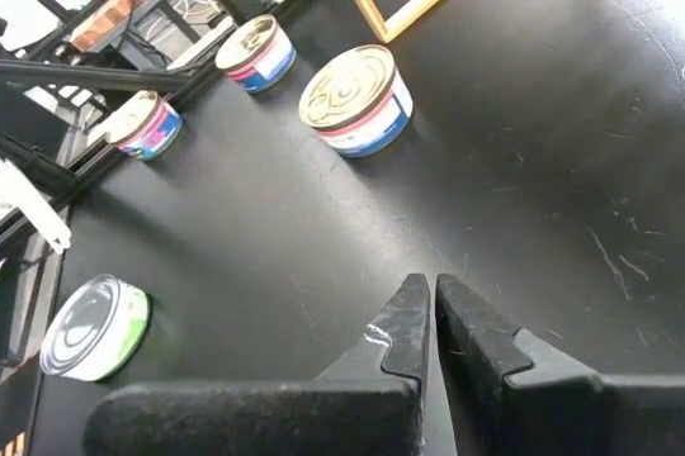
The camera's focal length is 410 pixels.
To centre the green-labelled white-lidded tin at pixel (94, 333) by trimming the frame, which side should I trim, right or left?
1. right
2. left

1

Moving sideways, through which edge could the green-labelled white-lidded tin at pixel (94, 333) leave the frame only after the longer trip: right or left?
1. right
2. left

1

